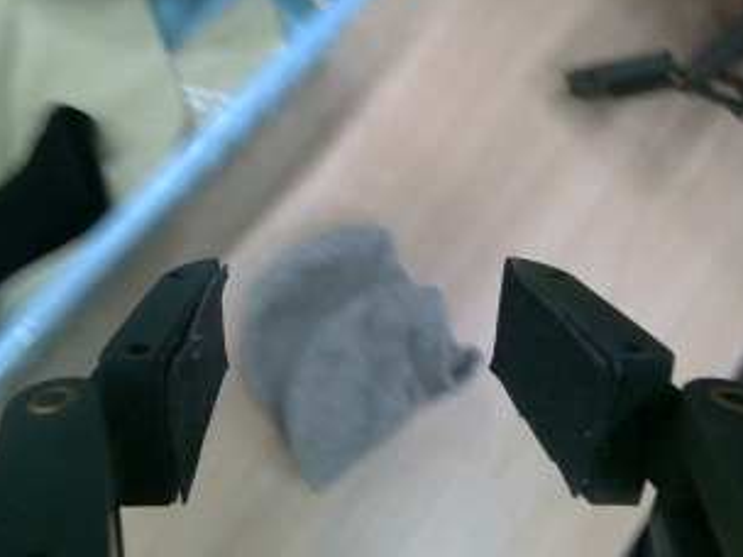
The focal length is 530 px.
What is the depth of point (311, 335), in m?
0.20
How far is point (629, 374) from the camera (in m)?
0.07
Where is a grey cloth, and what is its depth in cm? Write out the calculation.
Pixel: (348, 343)
Endpoints: (279, 257), (399, 423)
Apparent size = sqrt((399 - 279)^2 + (423 - 257)^2) = 205 px
Physical size ≈ 7.7 cm
Depth = focal length * physical size / apparent size = 530 * 7.7 / 205 = 19.9 cm
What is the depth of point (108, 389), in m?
0.07
